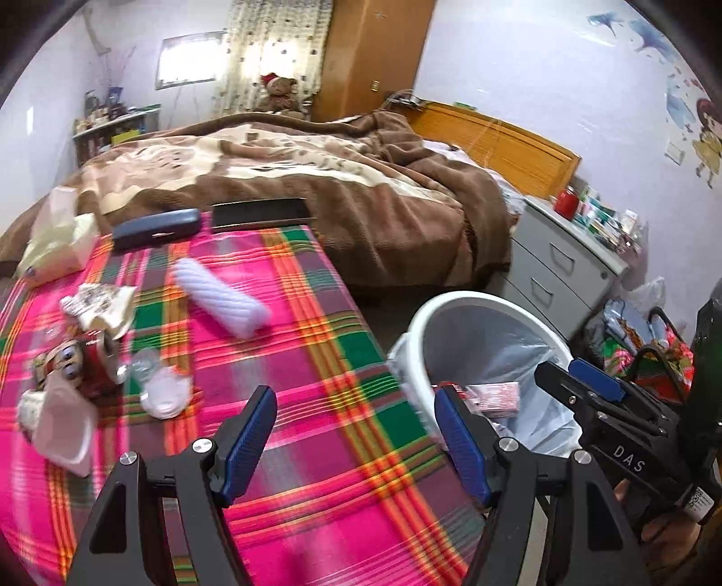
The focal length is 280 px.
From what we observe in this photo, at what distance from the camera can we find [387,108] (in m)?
1.55

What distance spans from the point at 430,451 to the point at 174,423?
19.4cm

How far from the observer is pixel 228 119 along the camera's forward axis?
1097 millimetres

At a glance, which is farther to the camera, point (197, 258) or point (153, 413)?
point (197, 258)

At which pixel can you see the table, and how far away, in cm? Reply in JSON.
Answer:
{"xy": [316, 361], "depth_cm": 23.1}

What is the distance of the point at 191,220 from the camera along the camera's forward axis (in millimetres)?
318

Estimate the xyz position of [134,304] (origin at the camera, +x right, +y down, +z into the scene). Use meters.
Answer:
(-0.240, -0.013, 0.227)

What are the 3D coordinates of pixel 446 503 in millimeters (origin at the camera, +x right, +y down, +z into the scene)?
(63, 134, 159)

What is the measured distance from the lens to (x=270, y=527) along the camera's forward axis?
0.424ft

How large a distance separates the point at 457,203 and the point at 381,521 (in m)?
0.84

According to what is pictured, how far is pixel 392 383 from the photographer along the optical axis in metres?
0.23

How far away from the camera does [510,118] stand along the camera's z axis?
1.04m

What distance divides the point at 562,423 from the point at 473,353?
164 millimetres

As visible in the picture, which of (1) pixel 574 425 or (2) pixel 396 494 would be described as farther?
(1) pixel 574 425

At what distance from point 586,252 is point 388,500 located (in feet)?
2.75

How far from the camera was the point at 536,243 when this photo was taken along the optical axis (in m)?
0.74

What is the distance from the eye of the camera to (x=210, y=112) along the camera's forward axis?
1688 mm

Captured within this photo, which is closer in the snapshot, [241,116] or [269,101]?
[241,116]
